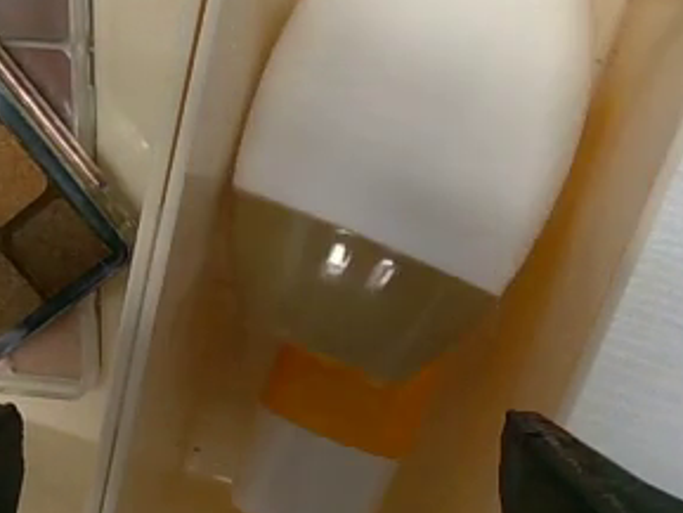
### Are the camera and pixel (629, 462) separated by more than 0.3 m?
no

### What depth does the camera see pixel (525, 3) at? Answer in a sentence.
In this image, the depth of pixel (525, 3) is roughly 0.180 m.

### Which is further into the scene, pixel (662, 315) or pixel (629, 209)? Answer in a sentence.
Depth comparison of pixel (662, 315) and pixel (629, 209): the farther is pixel (662, 315).

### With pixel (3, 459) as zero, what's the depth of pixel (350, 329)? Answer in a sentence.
From the camera, pixel (350, 329) is more distant than pixel (3, 459) by 0.043 m.

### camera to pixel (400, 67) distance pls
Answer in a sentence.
Looking through the camera, pixel (400, 67) is about 0.173 m away.

